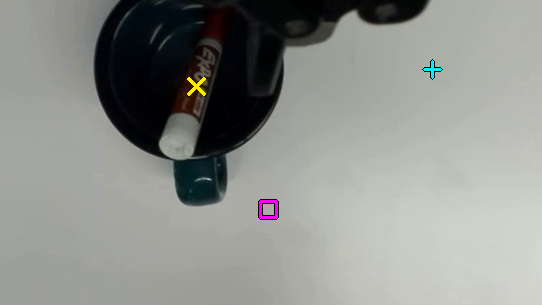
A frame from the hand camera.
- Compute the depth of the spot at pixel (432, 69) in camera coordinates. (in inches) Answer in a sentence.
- The distance from the camera to the spot at pixel (432, 69) comes out to 14 inches.
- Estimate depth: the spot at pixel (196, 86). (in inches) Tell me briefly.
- The spot at pixel (196, 86) sits 11 inches from the camera.
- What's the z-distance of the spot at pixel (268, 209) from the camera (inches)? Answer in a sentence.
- The distance from the camera to the spot at pixel (268, 209) comes out to 14 inches.
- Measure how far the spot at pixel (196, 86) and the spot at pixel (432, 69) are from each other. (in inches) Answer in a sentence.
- A string stretched from the spot at pixel (196, 86) to the spot at pixel (432, 69) would measure 7 inches.
